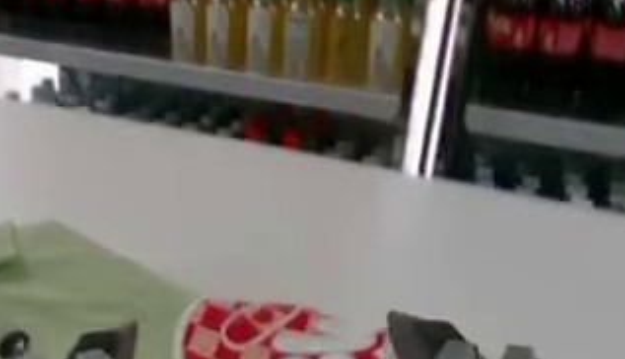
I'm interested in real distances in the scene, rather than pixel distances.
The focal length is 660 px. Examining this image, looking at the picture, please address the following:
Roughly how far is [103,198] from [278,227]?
0.135 meters

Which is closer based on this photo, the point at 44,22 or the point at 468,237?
the point at 468,237

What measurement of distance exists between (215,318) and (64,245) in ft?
0.426

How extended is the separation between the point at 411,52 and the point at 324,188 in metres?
0.538

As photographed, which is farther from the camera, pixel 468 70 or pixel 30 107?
pixel 468 70

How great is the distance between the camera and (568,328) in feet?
1.263

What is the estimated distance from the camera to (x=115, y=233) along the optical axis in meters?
0.434

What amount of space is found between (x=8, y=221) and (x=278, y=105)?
90.8cm

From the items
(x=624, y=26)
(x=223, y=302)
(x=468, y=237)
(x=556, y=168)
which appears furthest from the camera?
(x=556, y=168)

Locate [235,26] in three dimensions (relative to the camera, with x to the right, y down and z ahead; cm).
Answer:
(-13.6, -26.5, 113.4)

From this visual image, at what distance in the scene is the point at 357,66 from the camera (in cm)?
109.8

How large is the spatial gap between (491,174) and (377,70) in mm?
294

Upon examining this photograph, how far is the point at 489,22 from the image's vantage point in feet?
3.326

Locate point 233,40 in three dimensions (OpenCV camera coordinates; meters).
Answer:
(-0.140, -0.243, 1.142)

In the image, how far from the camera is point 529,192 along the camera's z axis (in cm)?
115.4

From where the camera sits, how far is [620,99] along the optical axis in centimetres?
101.3

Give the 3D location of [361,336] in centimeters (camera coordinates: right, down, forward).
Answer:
(2.6, 8.5, 35.6)

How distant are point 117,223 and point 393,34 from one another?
716 mm

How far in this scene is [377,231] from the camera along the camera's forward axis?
473 millimetres

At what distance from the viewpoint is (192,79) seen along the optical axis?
45.75 inches

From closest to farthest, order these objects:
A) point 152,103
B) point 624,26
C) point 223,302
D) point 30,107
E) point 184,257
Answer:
point 223,302 → point 184,257 → point 30,107 → point 624,26 → point 152,103

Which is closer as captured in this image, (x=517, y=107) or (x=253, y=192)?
(x=253, y=192)

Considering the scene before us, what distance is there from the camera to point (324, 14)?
1.095 metres
